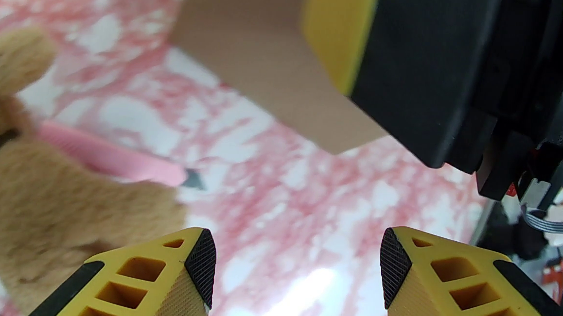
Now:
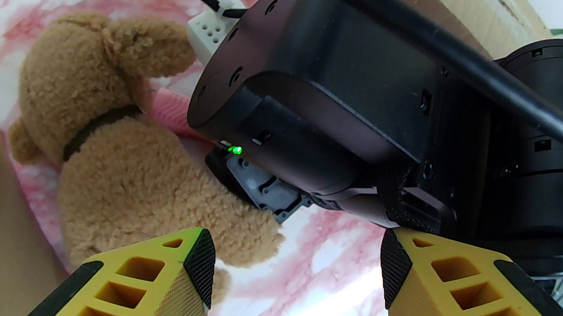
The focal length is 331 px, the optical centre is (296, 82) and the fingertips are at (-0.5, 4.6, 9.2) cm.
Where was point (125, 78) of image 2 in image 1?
out of view
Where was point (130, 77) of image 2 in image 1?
[2, 102]
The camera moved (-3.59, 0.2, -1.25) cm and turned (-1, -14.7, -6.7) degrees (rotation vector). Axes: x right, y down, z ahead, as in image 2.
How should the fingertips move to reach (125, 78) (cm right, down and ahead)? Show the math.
In image 1: out of view, so can't triangulate
Depth: about 19.0 cm
Right of the camera: about -11.0 cm
Down from the camera: about -0.2 cm
Offset = (right, down, depth) - fingertips = (-11.0, -0.2, 19.0) - (-0.5, 4.6, 9.2) = (-10.5, -4.8, 9.8) cm
Between the fingers? no
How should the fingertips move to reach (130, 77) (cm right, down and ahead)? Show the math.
In image 1: (2, 102)
Lens distortion: small
Without the rotation = (2, 102) rotated by (1, 14.7, 6.7) degrees = (128, 69)
Parallax in y = 69 - 77 = -8 px, too small to triangulate
Depth: about 19.2 cm
Right of the camera: about -10.7 cm
Down from the camera: about -0.3 cm
Offset = (right, down, depth) - fingertips = (-10.7, -0.3, 19.2) - (-0.5, 4.6, 9.2) = (-10.2, -4.9, 10.0) cm
Between the fingers? no
